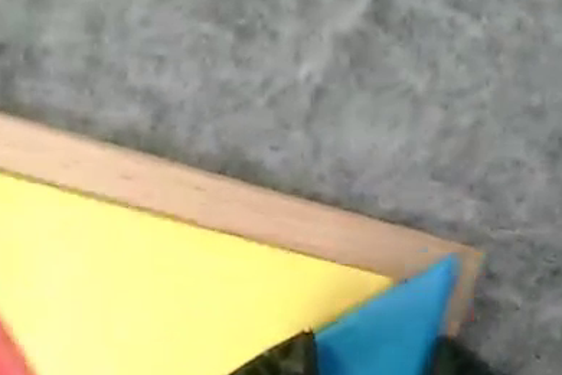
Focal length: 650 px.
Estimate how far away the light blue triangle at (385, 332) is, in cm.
12.5
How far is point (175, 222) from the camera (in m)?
0.12
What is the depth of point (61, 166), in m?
0.12
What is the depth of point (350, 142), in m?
0.13
